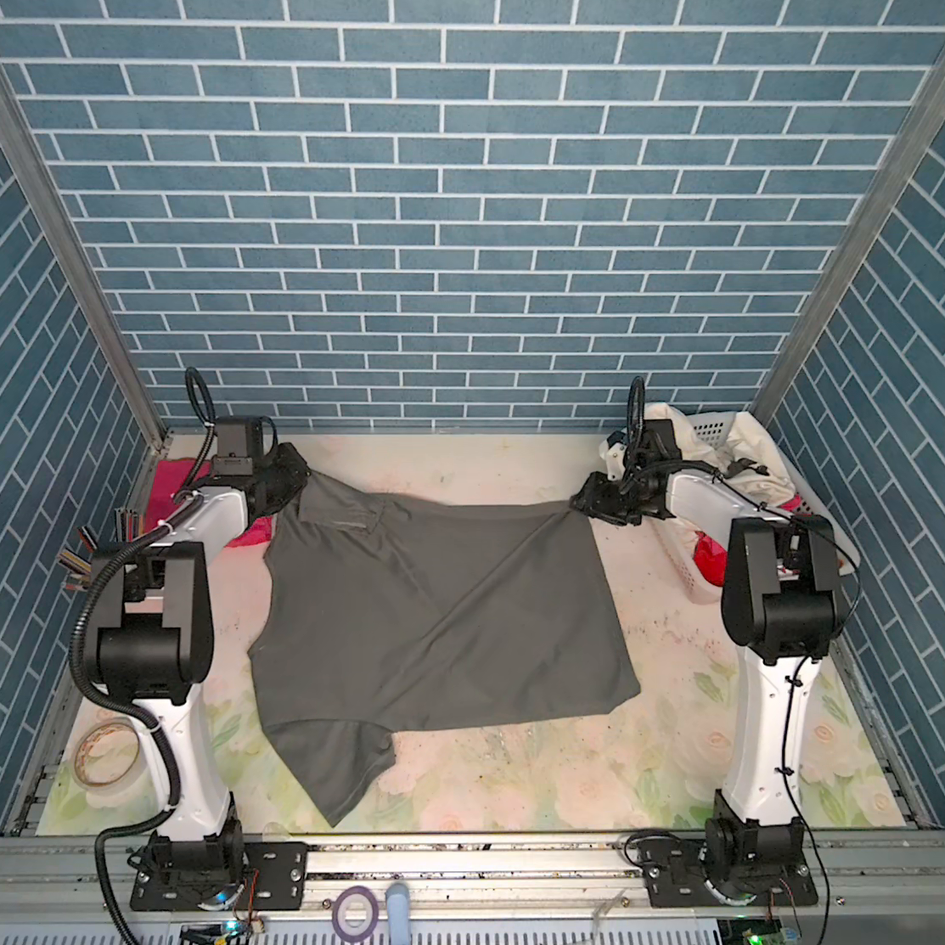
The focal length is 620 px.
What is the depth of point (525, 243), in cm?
97.1
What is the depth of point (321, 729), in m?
0.85
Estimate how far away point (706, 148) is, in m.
0.86
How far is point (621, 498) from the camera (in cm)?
93.4
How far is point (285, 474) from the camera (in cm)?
90.9
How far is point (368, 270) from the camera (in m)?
1.00
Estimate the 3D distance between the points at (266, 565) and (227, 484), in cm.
31.2
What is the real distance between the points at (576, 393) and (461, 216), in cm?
42.4
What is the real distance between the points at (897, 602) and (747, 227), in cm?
59.4
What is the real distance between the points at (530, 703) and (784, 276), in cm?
79.4
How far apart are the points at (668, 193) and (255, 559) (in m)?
0.85
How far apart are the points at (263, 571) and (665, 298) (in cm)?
80.7
